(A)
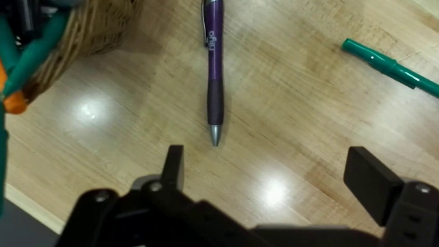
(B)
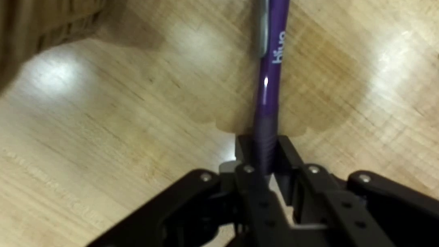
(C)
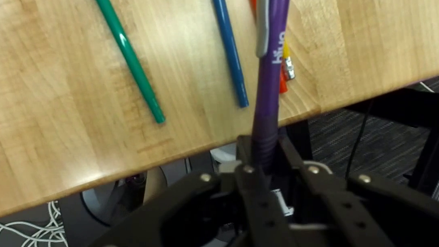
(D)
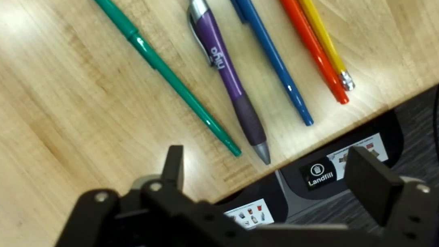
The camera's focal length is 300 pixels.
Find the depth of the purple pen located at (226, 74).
Around 8.2 inches.
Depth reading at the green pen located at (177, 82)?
That's 8.2 inches.
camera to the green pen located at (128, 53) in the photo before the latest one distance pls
Its depth is about 7.3 inches.
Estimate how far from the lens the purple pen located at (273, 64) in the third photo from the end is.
5.5 inches.
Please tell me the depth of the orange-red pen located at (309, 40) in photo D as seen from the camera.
8.0 inches from the camera.
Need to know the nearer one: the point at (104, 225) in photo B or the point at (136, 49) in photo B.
Should be the point at (136, 49) in photo B.
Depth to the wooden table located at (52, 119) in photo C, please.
It's 7.5 inches away.
